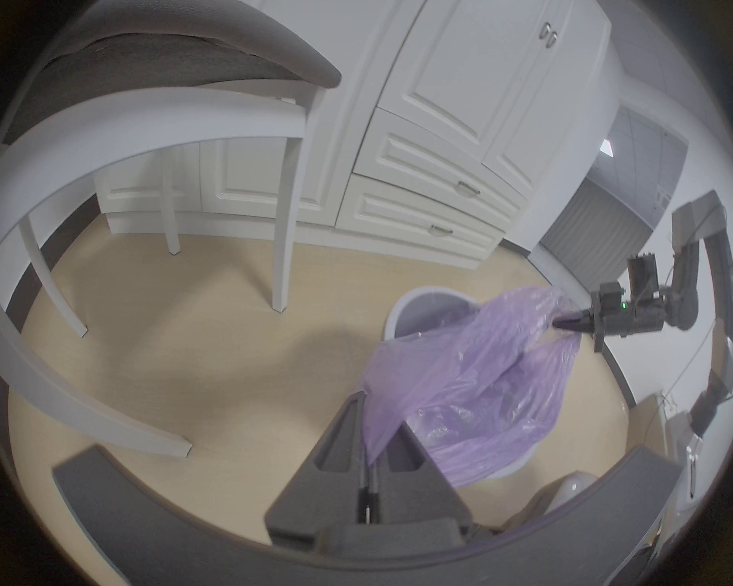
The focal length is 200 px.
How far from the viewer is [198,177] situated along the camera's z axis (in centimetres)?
36.7

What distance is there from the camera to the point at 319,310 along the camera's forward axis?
0.471 metres

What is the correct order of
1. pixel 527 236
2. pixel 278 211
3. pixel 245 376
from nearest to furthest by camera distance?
pixel 278 211, pixel 245 376, pixel 527 236

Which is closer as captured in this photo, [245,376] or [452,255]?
[245,376]

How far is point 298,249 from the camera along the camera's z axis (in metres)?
0.607

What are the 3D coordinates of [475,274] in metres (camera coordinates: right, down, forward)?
(0.574, -0.101, 0.960)

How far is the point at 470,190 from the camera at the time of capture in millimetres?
592

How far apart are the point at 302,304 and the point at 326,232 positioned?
0.909ft

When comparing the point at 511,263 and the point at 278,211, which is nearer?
the point at 278,211

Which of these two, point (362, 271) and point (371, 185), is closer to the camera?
point (371, 185)

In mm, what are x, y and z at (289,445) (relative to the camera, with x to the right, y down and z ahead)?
(-123, 244, 257)

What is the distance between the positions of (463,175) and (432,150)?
0.153 meters

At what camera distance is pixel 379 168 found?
0.492 m

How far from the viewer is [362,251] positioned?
721 mm

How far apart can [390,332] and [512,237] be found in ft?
7.171

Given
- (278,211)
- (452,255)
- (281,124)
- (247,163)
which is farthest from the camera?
(452,255)

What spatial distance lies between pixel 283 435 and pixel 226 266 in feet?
1.407

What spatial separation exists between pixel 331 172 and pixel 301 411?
55.6cm

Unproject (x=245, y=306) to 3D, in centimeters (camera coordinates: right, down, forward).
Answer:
(-27.3, 2.9, 40.3)

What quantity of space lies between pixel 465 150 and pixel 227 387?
84.2cm

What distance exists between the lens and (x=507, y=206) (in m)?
0.688

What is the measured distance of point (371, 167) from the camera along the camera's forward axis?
19.09 inches

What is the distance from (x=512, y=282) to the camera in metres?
1.134
